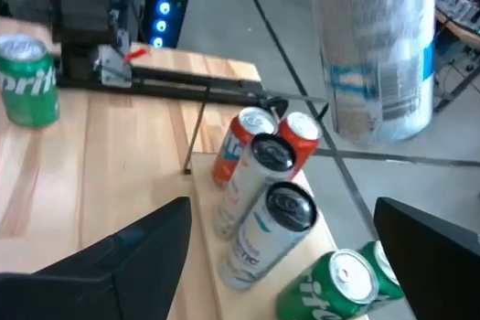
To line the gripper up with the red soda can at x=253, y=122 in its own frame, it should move 2 centimeters left and 3 centimeters down.
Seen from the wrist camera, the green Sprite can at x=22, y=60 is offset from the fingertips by 32 centimeters left.
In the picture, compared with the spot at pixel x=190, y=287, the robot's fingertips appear higher.
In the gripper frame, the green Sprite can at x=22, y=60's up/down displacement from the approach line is 5 centimeters up.
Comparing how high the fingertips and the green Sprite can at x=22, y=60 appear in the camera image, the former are lower.
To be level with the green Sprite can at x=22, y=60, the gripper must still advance 30 centimeters.
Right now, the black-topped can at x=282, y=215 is 16 centimeters from the gripper tips.
